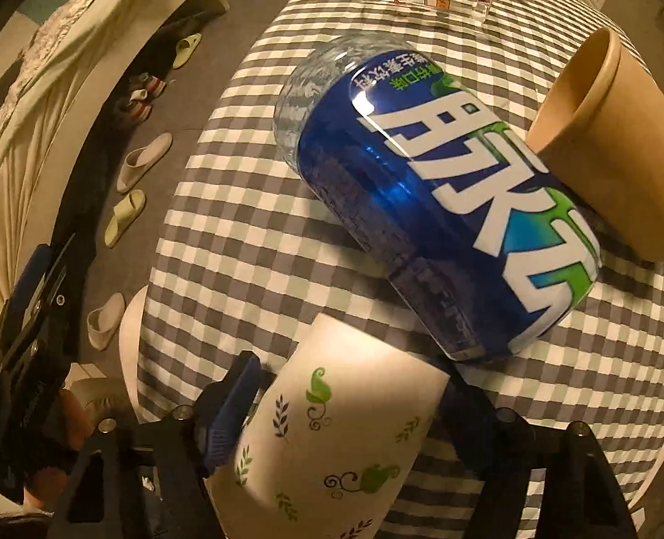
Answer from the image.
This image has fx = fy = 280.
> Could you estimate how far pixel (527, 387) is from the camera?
10.1 cm
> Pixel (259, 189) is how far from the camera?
14.1 cm
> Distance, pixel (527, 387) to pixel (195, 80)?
128.8 cm
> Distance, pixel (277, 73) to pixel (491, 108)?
13.3 cm
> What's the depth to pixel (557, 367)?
9.8 cm
